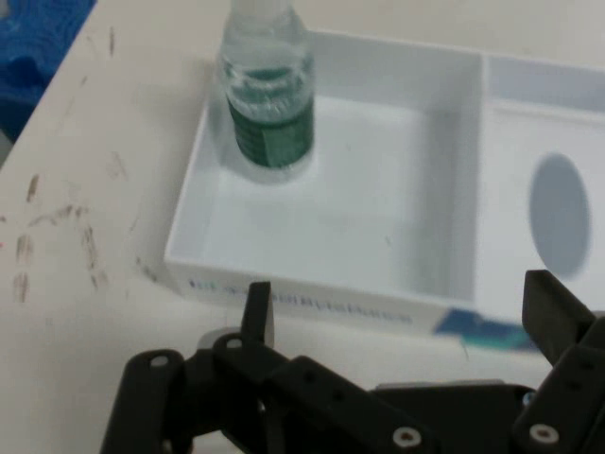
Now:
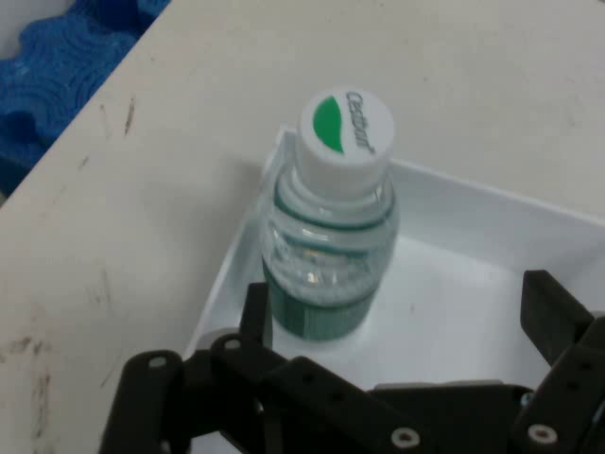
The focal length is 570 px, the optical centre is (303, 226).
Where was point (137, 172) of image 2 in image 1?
[126, 82]
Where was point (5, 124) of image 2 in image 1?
[10, 71]
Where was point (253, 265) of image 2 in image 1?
[227, 132]
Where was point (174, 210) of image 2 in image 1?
[160, 105]
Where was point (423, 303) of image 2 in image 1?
[357, 141]
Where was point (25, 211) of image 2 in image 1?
[47, 121]
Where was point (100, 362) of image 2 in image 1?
[127, 214]
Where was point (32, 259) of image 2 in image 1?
[60, 154]
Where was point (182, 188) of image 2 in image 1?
[163, 88]
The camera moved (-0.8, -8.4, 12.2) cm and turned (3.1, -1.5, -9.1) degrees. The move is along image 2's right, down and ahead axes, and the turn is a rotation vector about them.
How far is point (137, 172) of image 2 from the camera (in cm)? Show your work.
Same point in image 1: (126, 82)
Lens distortion: small
With the camera's turn undone = (126, 82) rotated by (-3.1, 1.5, 9.1) degrees = (166, 91)
Disparity in y = 91 − 172 = -81 px
Pixels from centre = 91 − 226 = -135 px
Depth = (focal length × move down − pixels from centre × move ahead) ÷ disparity = (570 × (-8.4) − (-135) × 12.2) ÷ (-81) = (-4788 − (-1647)) ÷ (-81) = -3141 ÷ (-81) = 38.8 cm
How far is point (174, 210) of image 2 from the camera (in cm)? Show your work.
Same point in image 1: (160, 105)
Lens distortion: small
With the camera's turn undone = (160, 105) rotated by (-3.1, 1.5, 9.1) degrees = (195, 118)
Disparity in y = 118 − 210 = -92 px
Pixels from centre = 118 − 226 = -108 px
Depth = (focal length × move down − pixels from centre × move ahead) ÷ disparity = (570 × (-8.4) − (-108) × 12.2) ÷ (-92) = (-4788 − (-1317.6)) ÷ (-92) = -3470.4 ÷ (-92) = 37.7 cm
